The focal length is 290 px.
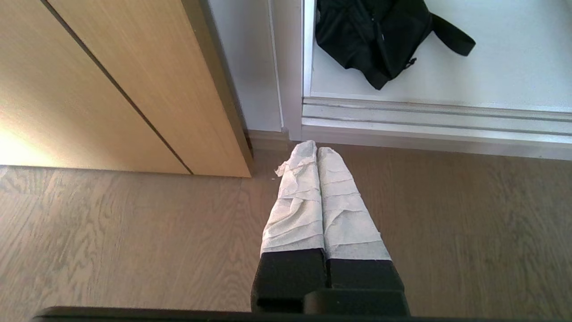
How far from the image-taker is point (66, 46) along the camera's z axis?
360mm

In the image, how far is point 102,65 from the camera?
0.39 metres

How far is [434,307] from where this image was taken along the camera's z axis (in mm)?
611

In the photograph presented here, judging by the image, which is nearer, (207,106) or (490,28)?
(207,106)

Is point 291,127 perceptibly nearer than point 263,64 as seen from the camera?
No

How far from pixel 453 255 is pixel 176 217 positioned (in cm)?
66.0

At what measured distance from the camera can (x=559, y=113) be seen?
725 millimetres

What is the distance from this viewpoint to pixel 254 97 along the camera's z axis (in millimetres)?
608

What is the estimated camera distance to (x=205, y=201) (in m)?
0.72

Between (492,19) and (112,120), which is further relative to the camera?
(492,19)

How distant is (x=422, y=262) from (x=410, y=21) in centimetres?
63.0

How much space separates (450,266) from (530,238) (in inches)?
8.26

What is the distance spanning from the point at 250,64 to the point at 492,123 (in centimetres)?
61.8

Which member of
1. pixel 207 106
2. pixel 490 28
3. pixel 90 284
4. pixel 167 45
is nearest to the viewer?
pixel 167 45

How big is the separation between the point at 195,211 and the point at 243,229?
13.0 cm

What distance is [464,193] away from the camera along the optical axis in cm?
71.5

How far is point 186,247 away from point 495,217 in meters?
0.74

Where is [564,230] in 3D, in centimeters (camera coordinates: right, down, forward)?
(65.2, 15.1, 67.2)

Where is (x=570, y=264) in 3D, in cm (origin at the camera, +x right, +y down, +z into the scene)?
(63.5, 22.2, 64.1)

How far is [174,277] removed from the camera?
2.148 feet

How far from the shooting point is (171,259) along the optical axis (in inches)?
26.43

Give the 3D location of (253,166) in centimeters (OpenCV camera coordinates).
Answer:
(-8.5, 0.3, 74.3)

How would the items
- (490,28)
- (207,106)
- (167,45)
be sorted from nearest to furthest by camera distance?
1. (167,45)
2. (207,106)
3. (490,28)
